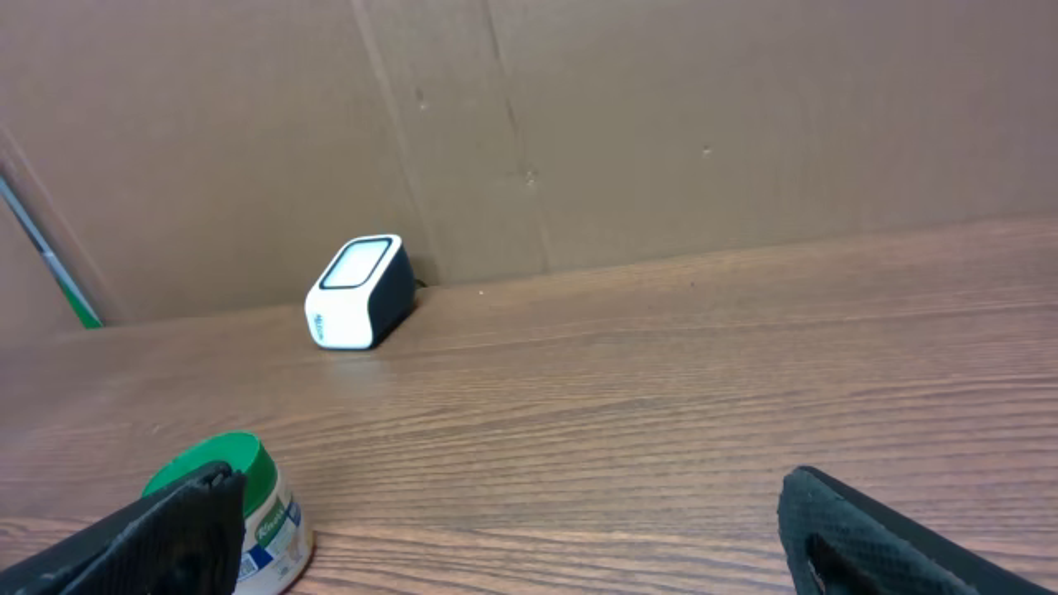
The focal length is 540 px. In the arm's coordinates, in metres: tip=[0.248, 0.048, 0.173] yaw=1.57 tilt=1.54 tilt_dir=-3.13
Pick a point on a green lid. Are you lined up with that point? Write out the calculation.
Green lid: at (233, 447)
Where the gripper would land if lowered vertically: below the image
Offset right in the image ~ -0.202 m
Offset up in the image ~ 0.172 m
Image right, in the arm's axes = (cos(yaw), sin(yaw)) = (cos(1.57), sin(1.57)) = (0.001, 1.000)
Image up, in the arm's axes = (-sin(yaw), cos(yaw)) = (-1.000, 0.001)
Move = offset right * image right + offset up * image up = -0.202 * (0.001, 1.000) + 0.172 * (-1.000, 0.001) = (-0.172, -0.202) m
Goal = tip + move = (0.248, 0.048) + (-0.172, -0.202) = (0.076, -0.154) m
Distance to move = sqrt((-0.172)**2 + (-0.202)**2) = 0.265 m
Lined up (within 0.02 m)? 0.265 >= 0.02, so no
